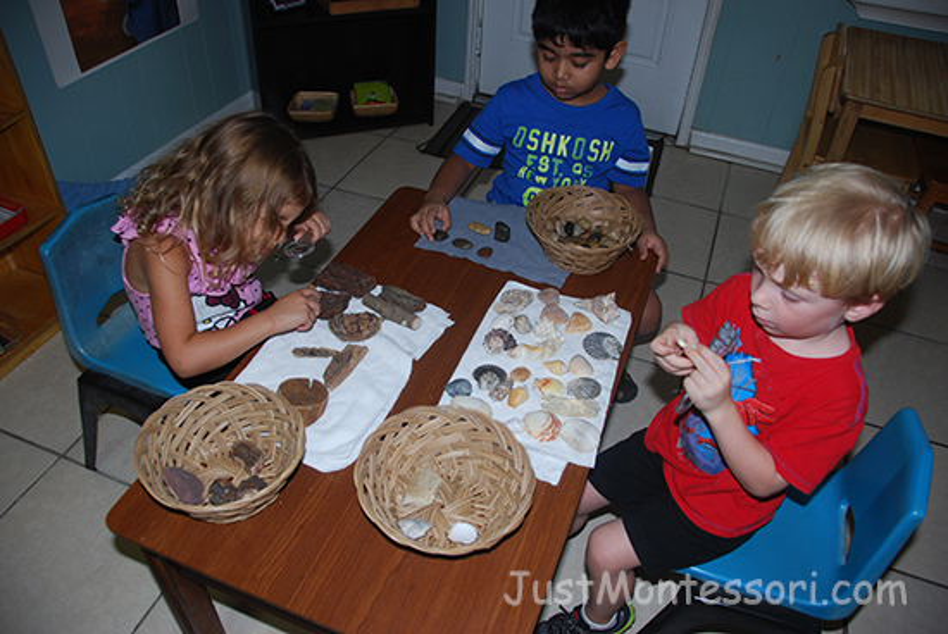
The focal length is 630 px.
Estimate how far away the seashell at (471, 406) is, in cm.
103.6
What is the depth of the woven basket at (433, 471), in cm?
91.2
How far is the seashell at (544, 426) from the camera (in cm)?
102.9
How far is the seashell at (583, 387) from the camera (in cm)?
109.5
